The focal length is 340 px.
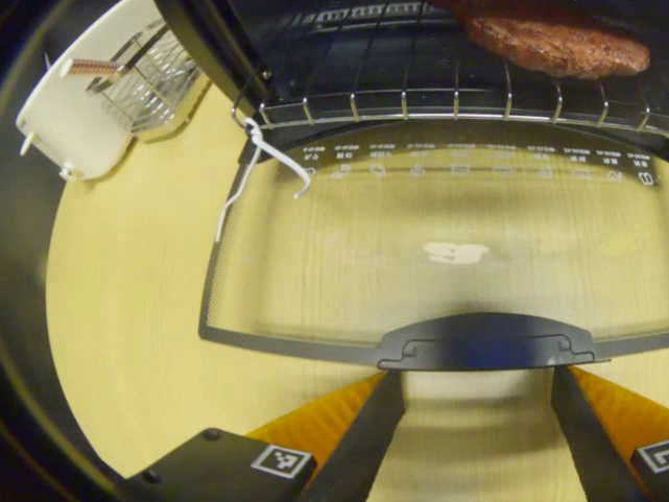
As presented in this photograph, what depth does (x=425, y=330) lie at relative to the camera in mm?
117

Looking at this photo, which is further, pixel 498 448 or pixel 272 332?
pixel 272 332

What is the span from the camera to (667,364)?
0.103 m

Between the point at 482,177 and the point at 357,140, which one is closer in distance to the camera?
the point at 482,177

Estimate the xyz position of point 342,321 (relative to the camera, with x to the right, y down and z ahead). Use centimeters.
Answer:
(0.3, 4.1, 16.9)

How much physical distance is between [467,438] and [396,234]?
127 millimetres

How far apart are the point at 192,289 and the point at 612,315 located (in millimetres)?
257

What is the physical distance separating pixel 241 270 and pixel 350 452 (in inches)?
5.46

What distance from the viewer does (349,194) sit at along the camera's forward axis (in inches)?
7.41

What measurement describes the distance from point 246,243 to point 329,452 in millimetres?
148

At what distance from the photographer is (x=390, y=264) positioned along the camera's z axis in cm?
16.9

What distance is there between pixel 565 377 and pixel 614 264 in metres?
0.075

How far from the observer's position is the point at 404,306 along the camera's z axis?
0.160 metres

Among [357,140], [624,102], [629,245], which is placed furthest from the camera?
[357,140]

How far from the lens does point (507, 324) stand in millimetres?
106

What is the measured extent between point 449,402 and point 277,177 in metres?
0.177

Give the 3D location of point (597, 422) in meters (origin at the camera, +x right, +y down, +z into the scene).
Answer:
(0.076, 0.067, 0.069)

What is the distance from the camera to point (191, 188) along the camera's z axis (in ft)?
0.833

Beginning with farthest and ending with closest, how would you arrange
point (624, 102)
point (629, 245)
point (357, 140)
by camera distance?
1. point (357, 140)
2. point (629, 245)
3. point (624, 102)

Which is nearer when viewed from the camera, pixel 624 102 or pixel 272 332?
pixel 624 102

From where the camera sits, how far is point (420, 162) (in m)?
0.179

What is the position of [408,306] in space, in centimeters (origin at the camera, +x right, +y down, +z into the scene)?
(3.5, 3.1, 15.9)

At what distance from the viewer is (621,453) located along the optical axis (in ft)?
0.161
